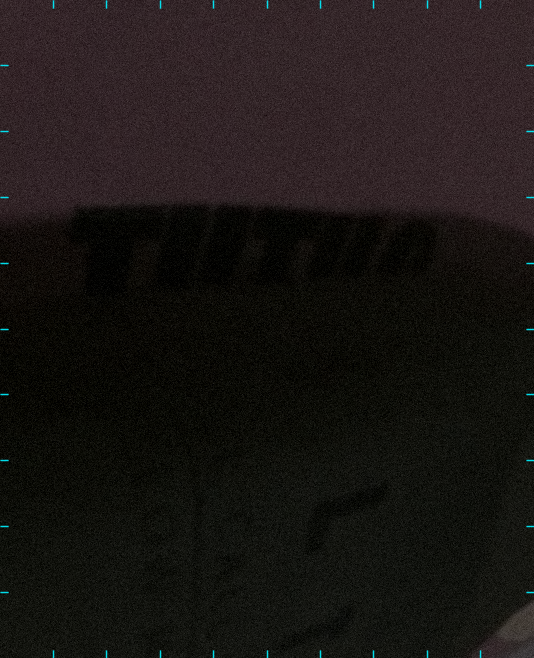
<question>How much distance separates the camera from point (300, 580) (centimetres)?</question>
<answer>around 12.7 centimeters</answer>
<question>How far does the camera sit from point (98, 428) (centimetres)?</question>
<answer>around 10.1 centimeters</answer>
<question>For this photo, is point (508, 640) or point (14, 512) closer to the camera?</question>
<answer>point (14, 512)</answer>
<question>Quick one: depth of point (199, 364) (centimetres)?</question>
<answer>around 11.6 centimeters</answer>
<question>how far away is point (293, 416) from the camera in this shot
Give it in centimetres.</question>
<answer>around 12.0 centimeters</answer>
